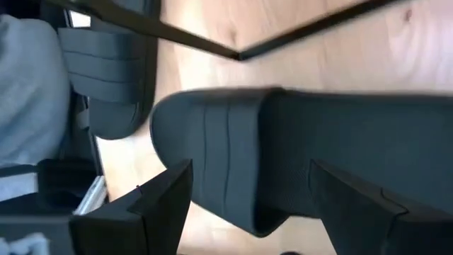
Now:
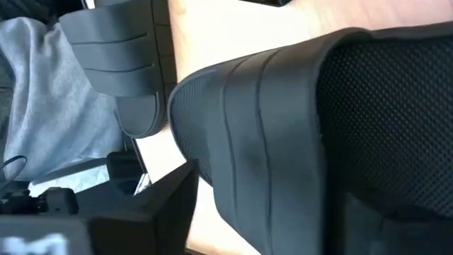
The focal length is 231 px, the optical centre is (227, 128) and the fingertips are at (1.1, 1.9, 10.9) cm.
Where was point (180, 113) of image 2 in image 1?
[161, 122]
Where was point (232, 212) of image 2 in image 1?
[200, 194]
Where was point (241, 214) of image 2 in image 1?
[206, 193]
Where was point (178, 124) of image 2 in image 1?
[157, 130]
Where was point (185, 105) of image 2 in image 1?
[167, 115]
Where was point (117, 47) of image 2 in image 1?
[114, 63]
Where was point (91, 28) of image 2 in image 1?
[94, 45]
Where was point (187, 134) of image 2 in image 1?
[164, 139]
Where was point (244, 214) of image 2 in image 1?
[208, 193]
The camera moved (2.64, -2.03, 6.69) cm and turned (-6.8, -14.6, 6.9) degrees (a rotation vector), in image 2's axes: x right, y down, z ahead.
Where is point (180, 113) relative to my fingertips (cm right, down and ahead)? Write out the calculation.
Same point in image 1: (161, 122)
Lens distortion: small
Without the rotation = (161, 122) rotated by (6.8, 14.6, -6.9) degrees = (219, 99)
Disparity in x = 219 - 180 = 39 px
Pixels from centre = 219 - 227 = -8 px
Depth = (focal length * move right - pixels from centre * move ahead) / disparity = (231 * 2.64 - (-8) * 6.69) / 39 = (609.84 - (-53.52)) / 39 = 663.36 / 39 = 17.0 cm
Right of the camera = (x - centre x) * depth / focal length = (180 - 227) * 17.0 / 231 = -3.5 cm
Down from the camera = (y - centre y) * depth / focal length = (113 - 128) * 17.0 / 231 = -1.1 cm
Offset = (right, down, depth) - fingertips = (-3.5, -1.1, 17.0) - (1.1, 1.9, 10.9) = (-4.6, -3.0, 6.1) cm
If I closed now, would that point be between the fingertips? no
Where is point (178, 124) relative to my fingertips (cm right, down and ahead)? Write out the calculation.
Same point in image 1: (157, 130)
Lens distortion: small
Without the rotation = (157, 130) rotated by (6.8, 14.6, -6.9) degrees = (217, 108)
Disparity in x = 217 - 178 = 39 px
Pixels from centre = 217 - 227 = -10 px
Depth = (focal length * move right - pixels from centre * move ahead) / disparity = (231 * 2.64 - (-10) * 6.69) / 39 = (609.84 - (-66.9)) / 39 = 676.74 / 39 = 17.4 cm
Right of the camera = (x - centre x) * depth / focal length = (178 - 227) * 17.4 / 231 = -3.7 cm
Down from the camera = (y - centre y) * depth / focal length = (124 - 128) * 17.4 / 231 = -0.3 cm
Offset = (right, down, depth) - fingertips = (-3.7, -0.3, 17.4) - (1.1, 1.9, 10.9) = (-4.8, -2.2, 6.5) cm
If I closed now, would that point be between the fingertips? no
